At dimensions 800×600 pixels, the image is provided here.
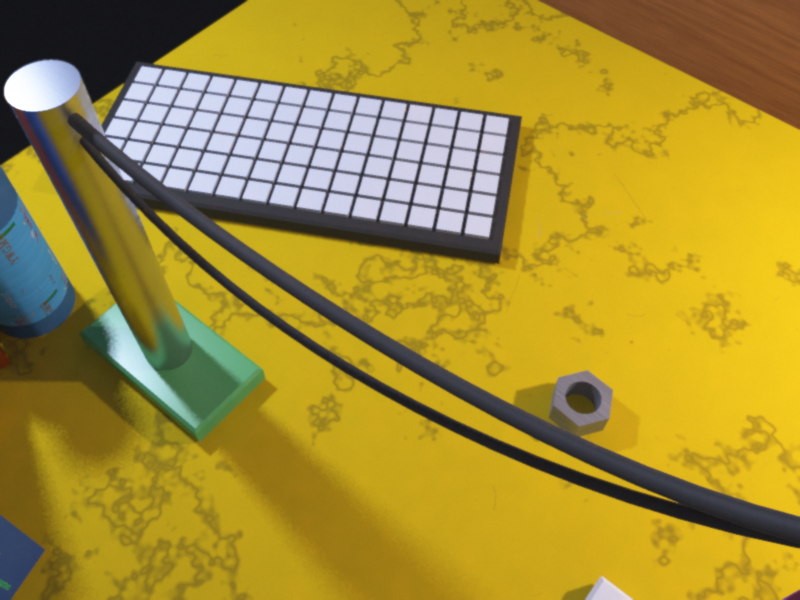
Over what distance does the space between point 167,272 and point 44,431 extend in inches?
4.93

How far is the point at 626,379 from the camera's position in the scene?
1.589ft

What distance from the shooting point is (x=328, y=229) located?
533 millimetres

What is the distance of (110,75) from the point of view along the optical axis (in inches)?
76.46

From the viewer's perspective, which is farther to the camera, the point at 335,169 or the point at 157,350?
the point at 335,169

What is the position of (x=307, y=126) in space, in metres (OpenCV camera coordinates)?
(-0.067, -0.126, 0.578)

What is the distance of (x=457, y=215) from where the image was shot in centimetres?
53.1

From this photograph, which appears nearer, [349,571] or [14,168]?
[349,571]

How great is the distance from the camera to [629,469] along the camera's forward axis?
20.2 cm

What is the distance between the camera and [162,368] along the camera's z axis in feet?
1.530

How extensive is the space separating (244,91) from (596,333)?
0.312 m

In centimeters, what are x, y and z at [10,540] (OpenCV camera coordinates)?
(-19.1, 11.8, 39.1)

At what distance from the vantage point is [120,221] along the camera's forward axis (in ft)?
1.180

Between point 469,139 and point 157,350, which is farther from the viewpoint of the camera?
point 469,139

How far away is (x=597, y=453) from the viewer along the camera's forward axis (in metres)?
0.209

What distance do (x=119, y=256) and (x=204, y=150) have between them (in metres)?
0.209

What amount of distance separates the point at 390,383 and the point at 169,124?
25.8cm
